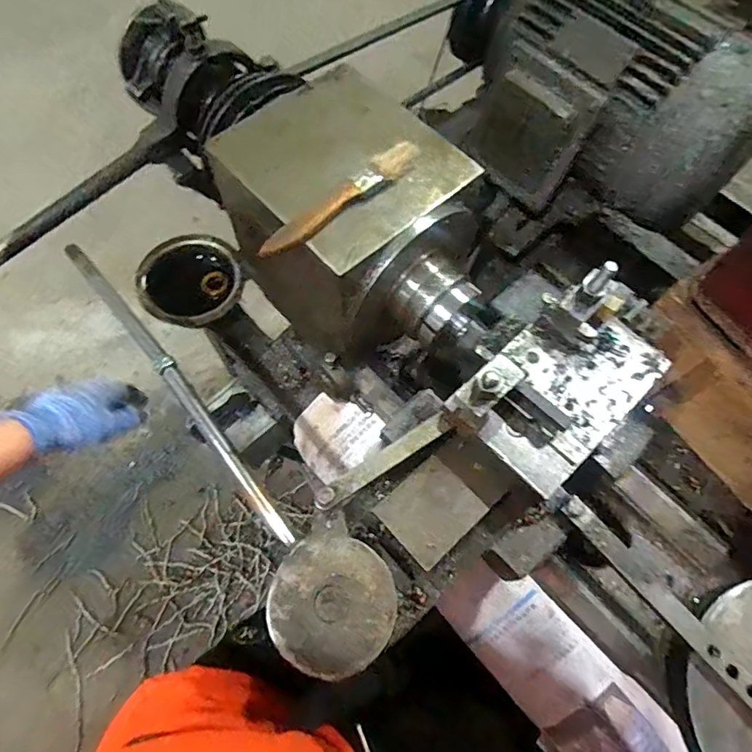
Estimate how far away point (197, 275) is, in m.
0.64
